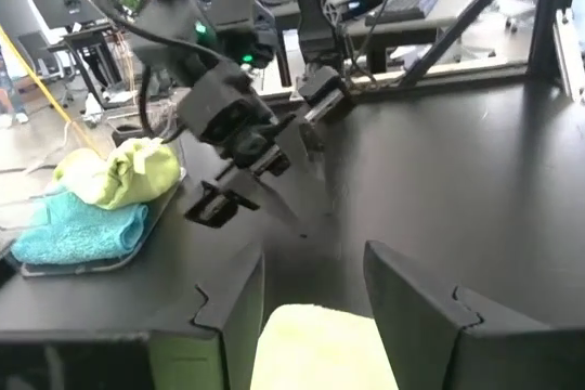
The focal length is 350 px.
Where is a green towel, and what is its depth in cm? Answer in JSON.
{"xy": [125, 180], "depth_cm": 40.1}
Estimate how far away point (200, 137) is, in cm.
28.2
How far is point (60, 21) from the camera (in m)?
3.377
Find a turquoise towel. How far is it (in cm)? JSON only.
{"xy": [89, 233], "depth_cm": 38.6}
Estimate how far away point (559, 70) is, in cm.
59.0
